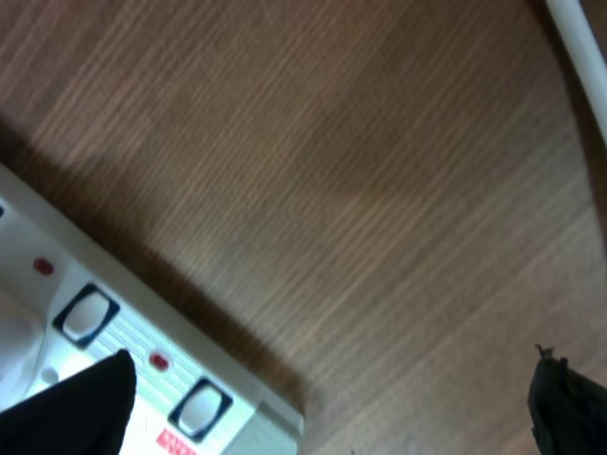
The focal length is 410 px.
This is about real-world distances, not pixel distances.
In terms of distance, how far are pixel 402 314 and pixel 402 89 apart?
85mm

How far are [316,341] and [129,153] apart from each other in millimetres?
105

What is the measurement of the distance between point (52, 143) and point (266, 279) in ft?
0.330

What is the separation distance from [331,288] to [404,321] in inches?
1.23

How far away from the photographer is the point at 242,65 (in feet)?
0.498

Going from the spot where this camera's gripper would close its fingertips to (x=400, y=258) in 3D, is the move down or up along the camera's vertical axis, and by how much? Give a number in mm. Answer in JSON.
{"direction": "up", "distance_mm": 23}

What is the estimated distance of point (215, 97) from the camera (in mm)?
155

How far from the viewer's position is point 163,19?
154 millimetres

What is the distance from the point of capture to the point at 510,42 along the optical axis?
13.5cm

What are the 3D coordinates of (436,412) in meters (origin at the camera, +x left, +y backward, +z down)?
(-0.055, -0.163, 0.076)

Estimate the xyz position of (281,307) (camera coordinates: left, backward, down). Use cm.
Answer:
(0.8, -16.6, 3.2)

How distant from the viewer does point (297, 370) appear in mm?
170

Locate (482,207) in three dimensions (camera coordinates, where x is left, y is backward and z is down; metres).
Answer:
(-0.066, -0.146, -0.007)

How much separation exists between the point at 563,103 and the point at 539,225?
44mm

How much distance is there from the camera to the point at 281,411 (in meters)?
0.166

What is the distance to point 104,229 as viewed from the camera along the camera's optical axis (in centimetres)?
17.2

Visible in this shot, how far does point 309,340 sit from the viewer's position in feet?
0.546

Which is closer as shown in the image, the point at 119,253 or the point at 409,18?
the point at 409,18

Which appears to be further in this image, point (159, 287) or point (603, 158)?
point (159, 287)

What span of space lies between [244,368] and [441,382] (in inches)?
3.16

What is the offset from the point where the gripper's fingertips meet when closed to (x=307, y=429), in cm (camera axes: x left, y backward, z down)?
(0.5, -7.9, 5.1)

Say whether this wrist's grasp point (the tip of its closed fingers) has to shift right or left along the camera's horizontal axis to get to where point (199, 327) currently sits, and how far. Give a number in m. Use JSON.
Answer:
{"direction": "left", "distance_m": 0.050}

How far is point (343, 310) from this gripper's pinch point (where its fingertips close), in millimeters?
68

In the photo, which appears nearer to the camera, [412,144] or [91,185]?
[412,144]

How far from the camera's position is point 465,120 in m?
0.142
